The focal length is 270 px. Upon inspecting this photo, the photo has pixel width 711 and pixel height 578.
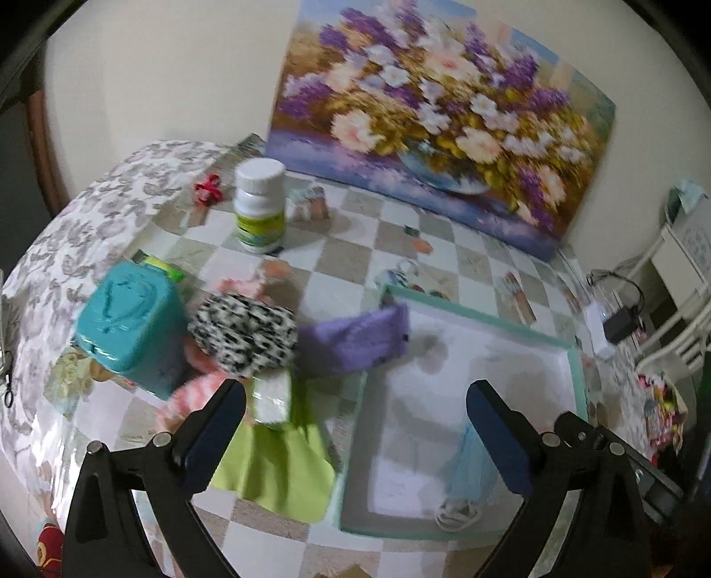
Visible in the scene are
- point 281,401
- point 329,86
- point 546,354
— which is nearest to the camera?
point 281,401

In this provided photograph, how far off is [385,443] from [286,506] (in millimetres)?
99

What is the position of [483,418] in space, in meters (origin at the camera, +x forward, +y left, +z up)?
(0.091, -0.050, -0.044)

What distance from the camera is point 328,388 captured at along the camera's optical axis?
23.3 cm

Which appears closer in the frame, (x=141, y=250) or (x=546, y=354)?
(x=141, y=250)

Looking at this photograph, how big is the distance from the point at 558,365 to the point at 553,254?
31.6cm

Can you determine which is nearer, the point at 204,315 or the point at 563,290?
the point at 204,315

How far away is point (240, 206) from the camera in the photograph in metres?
0.255

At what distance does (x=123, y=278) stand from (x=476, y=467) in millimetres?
343

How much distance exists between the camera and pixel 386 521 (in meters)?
0.169

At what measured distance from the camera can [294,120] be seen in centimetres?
37.4

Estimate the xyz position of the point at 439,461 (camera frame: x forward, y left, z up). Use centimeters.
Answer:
(20.7, -7.6, -14.0)

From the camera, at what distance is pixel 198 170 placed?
1.293 ft

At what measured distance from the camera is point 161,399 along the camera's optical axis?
0.179 meters

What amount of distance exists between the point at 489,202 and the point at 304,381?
1.377ft

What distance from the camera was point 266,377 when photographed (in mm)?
161

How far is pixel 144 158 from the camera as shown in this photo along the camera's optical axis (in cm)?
40.3

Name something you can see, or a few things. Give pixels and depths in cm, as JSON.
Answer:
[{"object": "white bottle", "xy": [259, 207], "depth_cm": 25.4}, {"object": "teal box", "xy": [130, 325], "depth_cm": 13.4}, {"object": "green cloth", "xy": [279, 463], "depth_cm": 18.2}, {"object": "purple cloth", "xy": [356, 340], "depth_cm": 19.9}]
